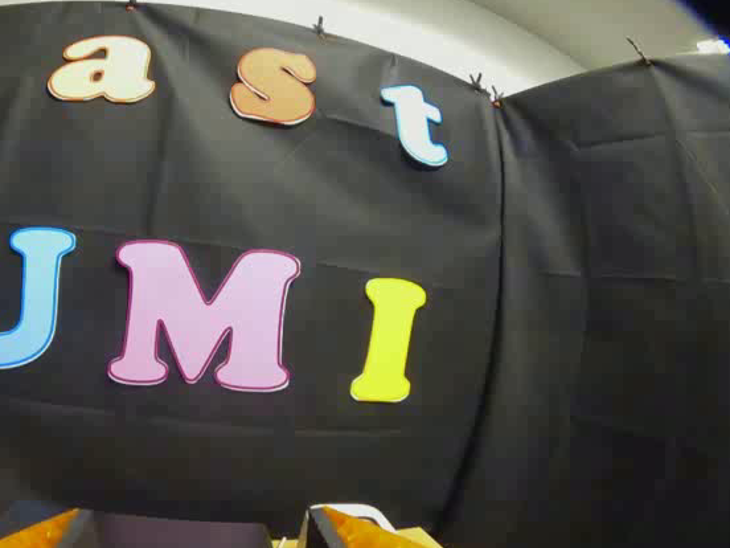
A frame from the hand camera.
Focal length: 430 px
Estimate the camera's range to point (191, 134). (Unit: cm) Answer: 78.9 centimeters
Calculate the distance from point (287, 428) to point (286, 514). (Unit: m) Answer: 0.223 meters
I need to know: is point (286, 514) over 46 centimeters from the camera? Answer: yes
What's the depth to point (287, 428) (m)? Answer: 0.782 meters
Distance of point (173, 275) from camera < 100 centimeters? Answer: yes
